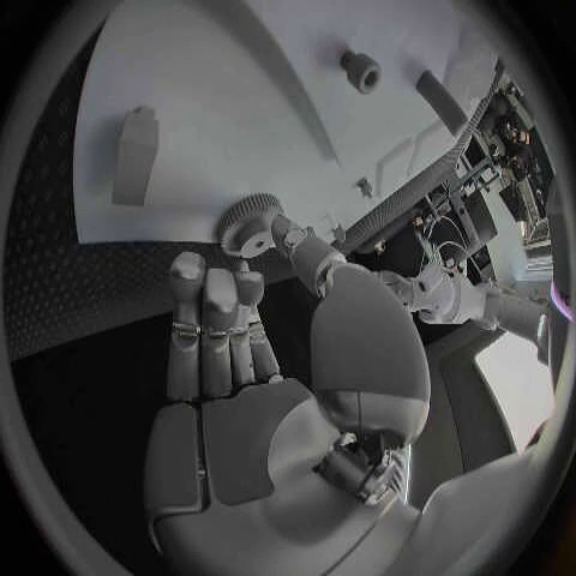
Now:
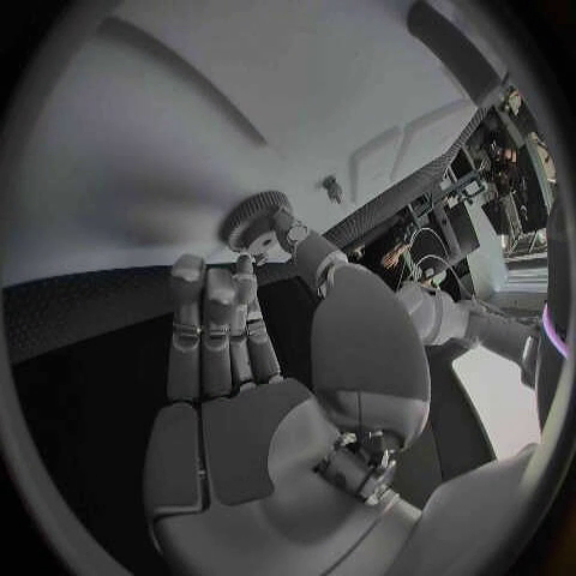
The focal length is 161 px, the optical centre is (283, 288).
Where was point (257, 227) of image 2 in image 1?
moved
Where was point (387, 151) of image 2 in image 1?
[403, 157]
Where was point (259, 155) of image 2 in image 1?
[325, 166]
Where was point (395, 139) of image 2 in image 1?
[409, 148]
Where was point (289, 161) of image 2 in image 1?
[340, 170]
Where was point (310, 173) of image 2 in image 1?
[350, 177]
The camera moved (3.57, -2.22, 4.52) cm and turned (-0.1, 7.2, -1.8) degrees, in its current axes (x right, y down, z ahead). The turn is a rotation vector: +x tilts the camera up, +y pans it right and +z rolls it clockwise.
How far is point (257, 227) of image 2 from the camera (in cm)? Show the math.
Same point in image 1: it moved, so can't triangulate
Depth ≈ 11.8 cm
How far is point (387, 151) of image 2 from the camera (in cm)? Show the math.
Same point in image 1: (403, 157)
Lens distortion: too large to triangulate
Depth ≈ 11.2 cm
